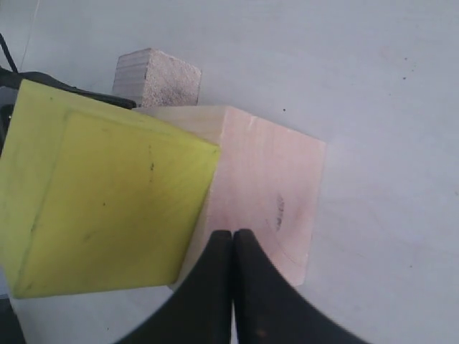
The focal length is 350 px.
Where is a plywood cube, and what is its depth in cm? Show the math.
Pixel: (156, 79)
Endpoints: (115, 74), (200, 82)
Size in the image = √((200 - 115)² + (82 - 74)²) = 85 px
Physical size ≈ 6.8 cm
Depth = focal length × physical size / size in the image = 350 × 6.8 / 85 = 28.0 cm
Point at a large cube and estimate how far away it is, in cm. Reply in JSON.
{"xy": [269, 180], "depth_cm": 16.3}
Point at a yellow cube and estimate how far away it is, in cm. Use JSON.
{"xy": [100, 193], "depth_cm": 11.7}
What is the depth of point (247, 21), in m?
0.262
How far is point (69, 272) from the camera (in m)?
0.116
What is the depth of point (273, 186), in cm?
16.6
